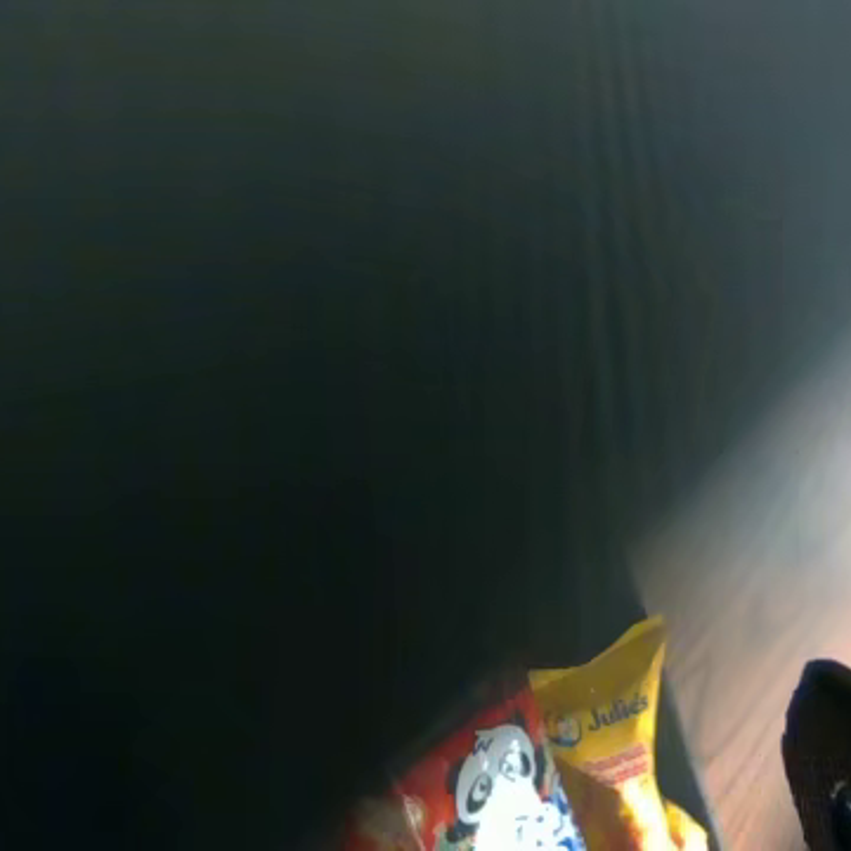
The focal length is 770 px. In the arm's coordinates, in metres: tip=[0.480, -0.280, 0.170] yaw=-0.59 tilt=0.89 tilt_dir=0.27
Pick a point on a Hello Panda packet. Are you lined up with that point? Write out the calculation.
Hello Panda packet: pixel (476, 800)
Where the gripper would land if it went straight down: (58, 612)
Gap right in the image ≈ 0.083 m
Gap up in the image ≈ -0.045 m
Image right, in the arm's axes = (cos(yaw), sin(yaw)) = (cos(-0.59), sin(-0.59)) = (0.831, -0.556)
Image up, in the arm's axes = (-sin(yaw), cos(yaw)) = (0.556, 0.831)
Move = gap right × image right + gap up × image up = 0.083 × (0.831, -0.556) + (-0.045) × (0.556, 0.831) = (0.044, -0.084) m
Target = tip + move = (0.480, -0.280) + (0.044, -0.084) = (0.524, -0.364) m
Length of the move = √(0.044² + (-0.084)²) = 0.095 m
Lined up (within 0.02 m)? 0.095 ≥ 0.02, so no
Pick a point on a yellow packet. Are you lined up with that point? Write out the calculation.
Yellow packet: pixel (596, 698)
Where the gripper would land if it went straight down: (58, 612)
Gap right in the image ≈ 0.143 m
Gap up in the image ≈ -0.027 m
Image right, in the arm's axes = (cos(yaw), sin(yaw)) = (cos(-0.59), sin(-0.59)) = (0.831, -0.556)
Image up, in the arm's axes = (-sin(yaw), cos(yaw)) = (0.556, 0.831)
Move = gap right × image right + gap up × image up = 0.143 × (0.831, -0.556) + (-0.027) × (0.556, 0.831) = (0.104, -0.102) m
Target = tip + move = (0.480, -0.280) + (0.104, -0.102) = (0.584, -0.382) m
Length of the move = √(0.104² + (-0.102)²) = 0.146 m
Lined up (within 0.02 m)? 0.146 ≥ 0.02, so no
